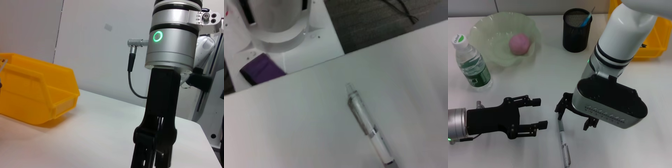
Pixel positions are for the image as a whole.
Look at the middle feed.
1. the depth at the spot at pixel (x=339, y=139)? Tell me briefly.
Looks like 227 mm.
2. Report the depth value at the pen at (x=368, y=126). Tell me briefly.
About 228 mm.
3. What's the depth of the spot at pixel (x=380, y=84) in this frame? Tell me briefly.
About 249 mm.
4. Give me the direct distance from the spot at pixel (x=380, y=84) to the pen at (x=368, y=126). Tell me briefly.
My estimate is 52 mm.
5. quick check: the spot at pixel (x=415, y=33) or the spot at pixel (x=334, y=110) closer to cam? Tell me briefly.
Should be the spot at pixel (x=334, y=110).
